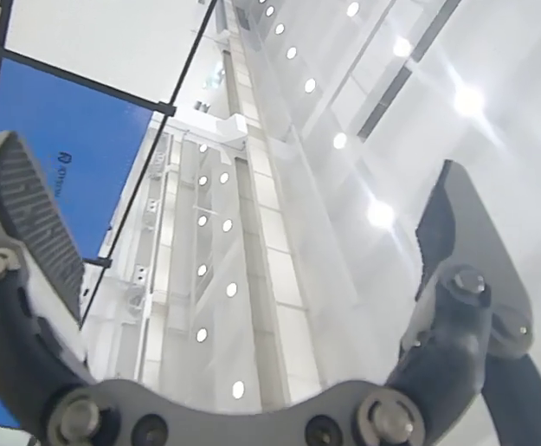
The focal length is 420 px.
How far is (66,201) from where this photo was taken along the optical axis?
280.0 centimetres

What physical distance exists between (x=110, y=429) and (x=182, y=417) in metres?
0.010

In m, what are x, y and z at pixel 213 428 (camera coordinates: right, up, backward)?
(-0.008, -0.029, -0.063)

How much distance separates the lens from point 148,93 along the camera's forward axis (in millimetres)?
2372

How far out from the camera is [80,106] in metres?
2.368

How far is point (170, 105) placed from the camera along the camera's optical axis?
7.986ft

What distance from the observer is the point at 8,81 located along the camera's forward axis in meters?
2.206

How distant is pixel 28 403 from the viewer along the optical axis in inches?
2.66

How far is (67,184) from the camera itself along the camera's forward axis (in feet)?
8.901

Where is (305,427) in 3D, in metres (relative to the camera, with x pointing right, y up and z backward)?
(0.005, -0.029, -0.065)

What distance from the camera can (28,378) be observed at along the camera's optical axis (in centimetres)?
6.9

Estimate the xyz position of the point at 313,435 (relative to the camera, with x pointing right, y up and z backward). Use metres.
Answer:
(0.006, -0.031, -0.067)

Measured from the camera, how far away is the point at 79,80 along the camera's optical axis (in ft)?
7.399
